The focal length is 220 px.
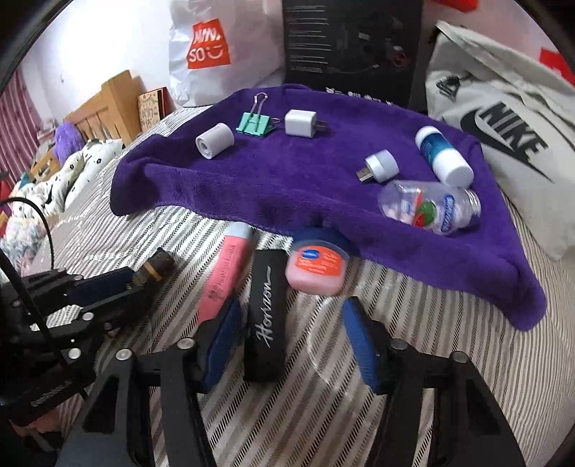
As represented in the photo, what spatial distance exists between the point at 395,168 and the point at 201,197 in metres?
0.152

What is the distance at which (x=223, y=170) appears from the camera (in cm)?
19.5

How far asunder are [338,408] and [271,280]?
0.266 ft

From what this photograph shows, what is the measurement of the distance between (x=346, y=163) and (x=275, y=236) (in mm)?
99

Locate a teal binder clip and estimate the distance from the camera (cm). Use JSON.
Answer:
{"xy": [254, 124], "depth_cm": 22.4}

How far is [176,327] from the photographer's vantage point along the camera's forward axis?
11.7cm

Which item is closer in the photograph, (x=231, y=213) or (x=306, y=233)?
(x=306, y=233)

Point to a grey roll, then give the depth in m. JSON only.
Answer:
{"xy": [215, 141], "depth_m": 0.194}

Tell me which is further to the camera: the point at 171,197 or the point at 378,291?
the point at 171,197

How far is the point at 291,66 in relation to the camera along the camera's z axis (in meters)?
0.277

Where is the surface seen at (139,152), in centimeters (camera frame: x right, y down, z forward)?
(-14.6, -8.7, 16.1)

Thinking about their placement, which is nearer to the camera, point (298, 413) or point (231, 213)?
point (298, 413)

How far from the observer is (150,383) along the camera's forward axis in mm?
59

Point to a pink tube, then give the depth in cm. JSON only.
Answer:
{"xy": [225, 269], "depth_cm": 12.7}

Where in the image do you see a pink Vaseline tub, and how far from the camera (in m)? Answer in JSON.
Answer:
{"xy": [316, 269], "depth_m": 0.117}

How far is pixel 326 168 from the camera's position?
0.187m

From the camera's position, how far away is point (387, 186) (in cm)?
13.7

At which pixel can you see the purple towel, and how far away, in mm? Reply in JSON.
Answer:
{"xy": [306, 172], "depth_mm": 184}

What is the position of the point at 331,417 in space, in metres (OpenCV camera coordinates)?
(0.020, 0.088, 0.086)

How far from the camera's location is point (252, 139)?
22.3 cm

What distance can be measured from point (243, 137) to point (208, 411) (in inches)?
10.00

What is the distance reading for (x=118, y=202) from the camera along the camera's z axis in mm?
159

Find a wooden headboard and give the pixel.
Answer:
(108, 104)
